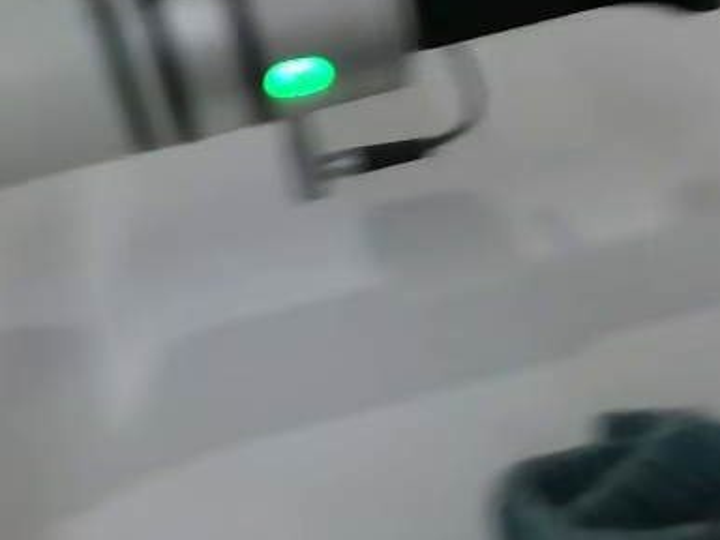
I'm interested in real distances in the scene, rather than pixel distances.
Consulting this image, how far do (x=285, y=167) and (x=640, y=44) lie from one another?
189 mm

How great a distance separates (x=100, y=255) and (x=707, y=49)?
0.302m

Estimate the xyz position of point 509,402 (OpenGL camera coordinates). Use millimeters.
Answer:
(51, -45, -391)

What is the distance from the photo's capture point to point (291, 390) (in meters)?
0.402

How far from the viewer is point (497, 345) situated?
41.2cm

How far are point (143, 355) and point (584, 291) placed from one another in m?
0.167

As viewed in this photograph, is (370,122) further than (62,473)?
Yes

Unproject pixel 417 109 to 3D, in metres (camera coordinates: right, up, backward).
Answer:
(0.027, 0.075, -0.528)

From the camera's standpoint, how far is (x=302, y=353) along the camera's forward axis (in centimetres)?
41.6

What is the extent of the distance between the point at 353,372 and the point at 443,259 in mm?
68

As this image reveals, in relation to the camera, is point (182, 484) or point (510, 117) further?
point (510, 117)

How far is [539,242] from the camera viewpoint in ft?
1.484

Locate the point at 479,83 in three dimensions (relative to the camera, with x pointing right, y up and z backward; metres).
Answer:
(0.057, 0.089, -0.540)

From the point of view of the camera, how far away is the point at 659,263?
438 mm

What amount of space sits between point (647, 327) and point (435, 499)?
0.108 metres

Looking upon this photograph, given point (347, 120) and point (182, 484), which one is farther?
point (347, 120)

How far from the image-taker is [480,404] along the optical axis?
392 millimetres

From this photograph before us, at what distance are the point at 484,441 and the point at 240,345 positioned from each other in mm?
99

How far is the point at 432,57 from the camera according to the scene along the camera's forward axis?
1.840 ft

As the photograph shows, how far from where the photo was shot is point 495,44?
56.6cm

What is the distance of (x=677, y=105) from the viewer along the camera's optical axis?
0.515 m
